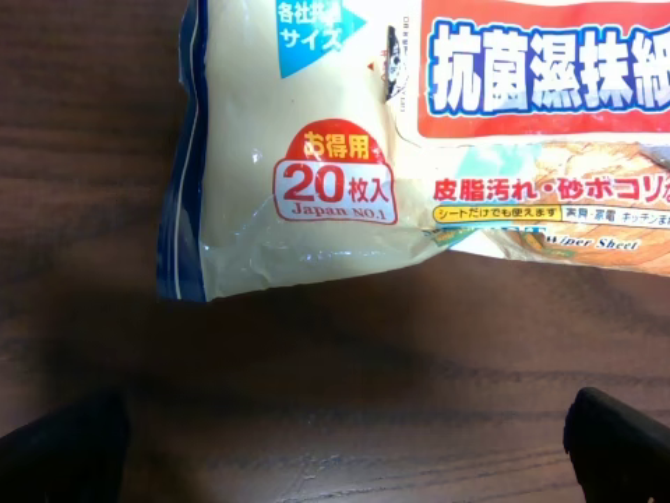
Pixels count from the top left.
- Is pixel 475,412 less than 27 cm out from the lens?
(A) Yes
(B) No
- A
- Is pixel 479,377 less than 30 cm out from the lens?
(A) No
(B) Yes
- B
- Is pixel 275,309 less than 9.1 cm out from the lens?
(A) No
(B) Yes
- A
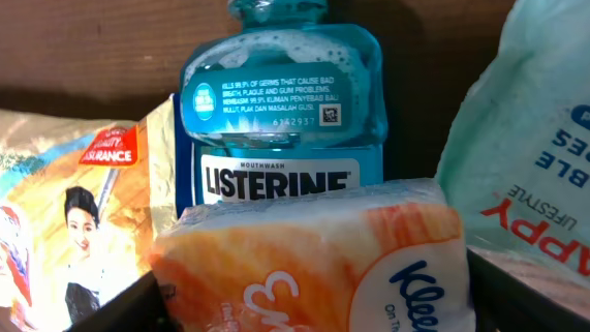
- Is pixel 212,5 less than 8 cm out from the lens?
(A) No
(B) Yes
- A
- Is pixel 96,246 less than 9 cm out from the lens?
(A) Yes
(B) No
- B
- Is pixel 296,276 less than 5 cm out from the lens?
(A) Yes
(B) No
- B
